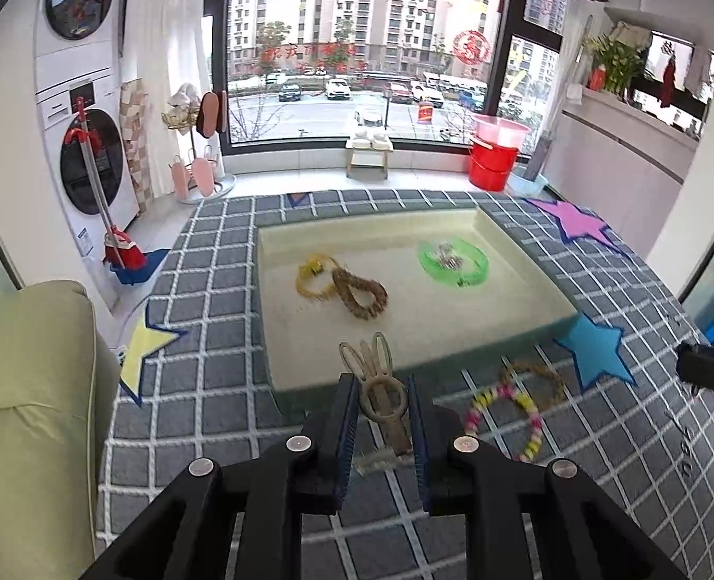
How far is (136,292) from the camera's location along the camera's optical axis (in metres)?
1.09

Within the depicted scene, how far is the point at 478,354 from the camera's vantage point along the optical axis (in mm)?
236

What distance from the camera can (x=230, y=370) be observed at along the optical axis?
0.794 ft

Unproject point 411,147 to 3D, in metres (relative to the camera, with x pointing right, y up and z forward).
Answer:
(0.341, 0.936, 1.935)

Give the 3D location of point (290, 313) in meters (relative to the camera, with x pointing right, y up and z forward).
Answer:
(-0.061, -0.021, 0.288)

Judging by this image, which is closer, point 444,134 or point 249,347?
point 249,347

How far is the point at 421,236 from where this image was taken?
0.39 metres

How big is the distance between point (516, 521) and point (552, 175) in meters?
2.41

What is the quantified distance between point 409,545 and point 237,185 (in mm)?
1944

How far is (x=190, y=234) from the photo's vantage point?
0.38m

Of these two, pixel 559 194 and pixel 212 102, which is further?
pixel 559 194

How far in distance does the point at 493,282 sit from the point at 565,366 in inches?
4.91

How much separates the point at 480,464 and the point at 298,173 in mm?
2031

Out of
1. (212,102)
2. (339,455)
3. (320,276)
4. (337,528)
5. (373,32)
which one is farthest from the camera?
(373,32)

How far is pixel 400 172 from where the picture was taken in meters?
1.97

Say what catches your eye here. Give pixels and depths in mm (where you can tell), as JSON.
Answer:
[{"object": "white grid", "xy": [214, 413], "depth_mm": 213}, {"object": "shallow cream tray", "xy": [532, 278], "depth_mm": 328}, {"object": "pink-and-yellow beaded bracelet", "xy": [511, 418]}]

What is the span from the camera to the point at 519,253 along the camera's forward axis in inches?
13.56

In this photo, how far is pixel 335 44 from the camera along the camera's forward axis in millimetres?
1520
